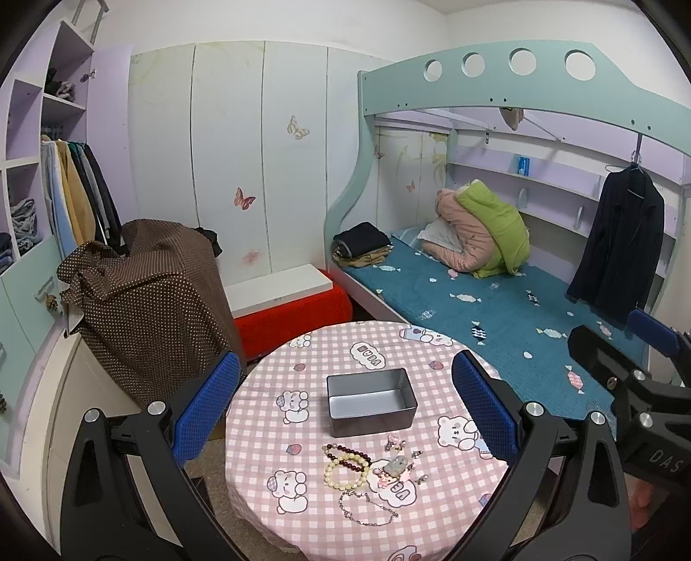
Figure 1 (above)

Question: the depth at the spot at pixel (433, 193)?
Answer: ~81.0in

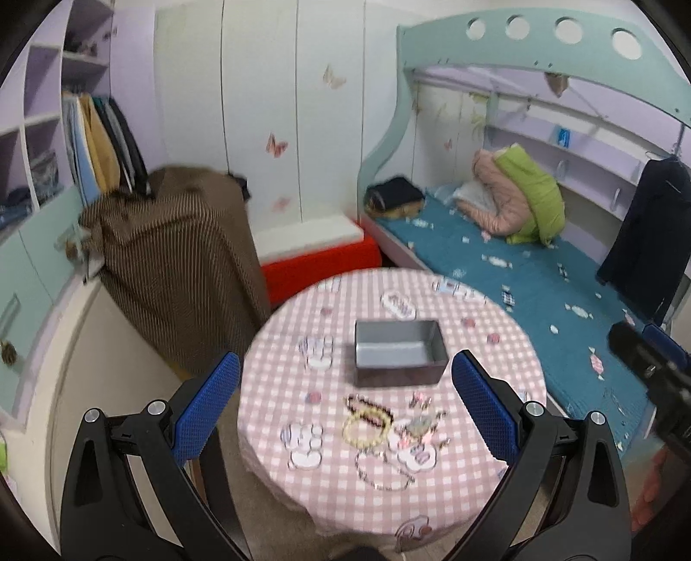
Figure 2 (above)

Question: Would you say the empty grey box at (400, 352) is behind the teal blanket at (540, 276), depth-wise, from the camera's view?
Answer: no

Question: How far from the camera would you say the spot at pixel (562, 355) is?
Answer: ~27.3in

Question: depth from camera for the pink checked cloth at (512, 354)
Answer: ~17.0in

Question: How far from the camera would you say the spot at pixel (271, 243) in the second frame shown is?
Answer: ~55.2in

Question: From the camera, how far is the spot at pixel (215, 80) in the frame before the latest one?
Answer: ~38.7in

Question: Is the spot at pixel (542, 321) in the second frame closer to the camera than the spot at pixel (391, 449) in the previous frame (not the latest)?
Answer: no

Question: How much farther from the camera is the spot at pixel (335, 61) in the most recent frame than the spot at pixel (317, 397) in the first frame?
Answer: 24.7in

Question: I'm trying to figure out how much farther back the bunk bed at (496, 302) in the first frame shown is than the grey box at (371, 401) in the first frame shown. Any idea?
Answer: ~29.8in

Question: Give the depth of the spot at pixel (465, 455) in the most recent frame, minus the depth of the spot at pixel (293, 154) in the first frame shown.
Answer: -43.5in

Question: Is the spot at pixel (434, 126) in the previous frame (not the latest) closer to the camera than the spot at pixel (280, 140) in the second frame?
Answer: no

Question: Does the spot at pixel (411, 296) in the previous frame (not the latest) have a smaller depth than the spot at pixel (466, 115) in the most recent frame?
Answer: yes

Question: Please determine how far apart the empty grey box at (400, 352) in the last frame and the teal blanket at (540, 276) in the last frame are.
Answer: ~42.4in

